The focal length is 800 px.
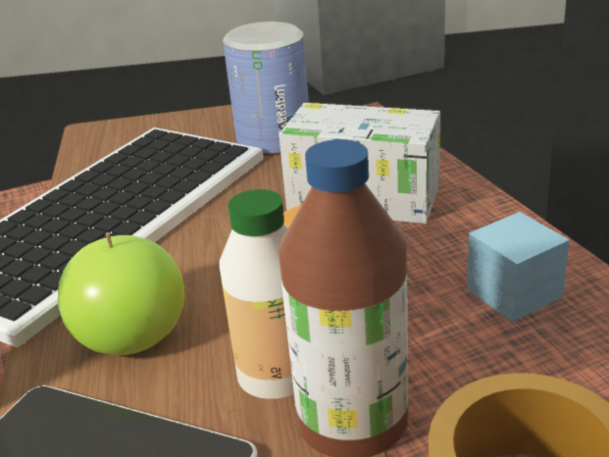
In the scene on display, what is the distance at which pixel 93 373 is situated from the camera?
1.703 feet

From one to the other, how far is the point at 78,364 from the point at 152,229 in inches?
5.72

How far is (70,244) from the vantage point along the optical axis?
0.62 metres

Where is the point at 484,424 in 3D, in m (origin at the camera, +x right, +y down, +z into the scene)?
(0.095, 0.103, 0.416)

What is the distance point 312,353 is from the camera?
16.02 inches

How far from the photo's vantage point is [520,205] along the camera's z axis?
65.7 centimetres

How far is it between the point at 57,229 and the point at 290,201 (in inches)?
7.36

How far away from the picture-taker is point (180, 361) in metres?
0.52

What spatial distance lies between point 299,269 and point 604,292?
26.8 cm

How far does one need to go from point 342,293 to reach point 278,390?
0.412ft

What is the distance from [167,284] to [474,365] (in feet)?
0.65

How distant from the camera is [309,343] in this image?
405 millimetres

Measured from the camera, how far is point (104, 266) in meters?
0.49

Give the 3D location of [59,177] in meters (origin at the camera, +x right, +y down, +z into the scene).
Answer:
(-0.229, -0.047, 0.762)

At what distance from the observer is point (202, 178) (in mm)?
702

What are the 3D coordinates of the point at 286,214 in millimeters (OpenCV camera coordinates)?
(-12, -10, 537)

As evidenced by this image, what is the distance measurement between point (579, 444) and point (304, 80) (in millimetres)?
451

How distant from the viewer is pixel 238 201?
444mm
